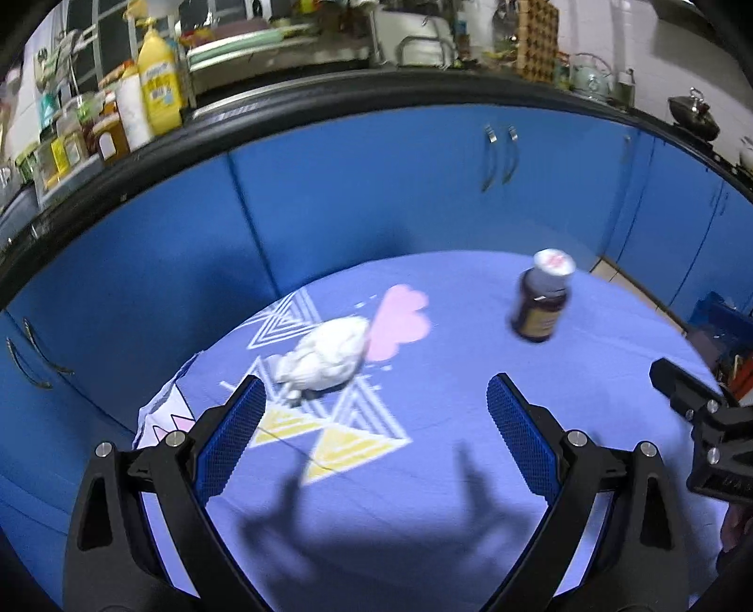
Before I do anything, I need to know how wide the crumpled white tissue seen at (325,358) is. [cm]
4.5 cm.
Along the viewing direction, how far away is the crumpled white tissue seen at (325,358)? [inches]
7.5 in.
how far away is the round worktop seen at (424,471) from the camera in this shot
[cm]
15.4 cm.
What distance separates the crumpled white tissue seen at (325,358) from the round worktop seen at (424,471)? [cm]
9.8 cm.
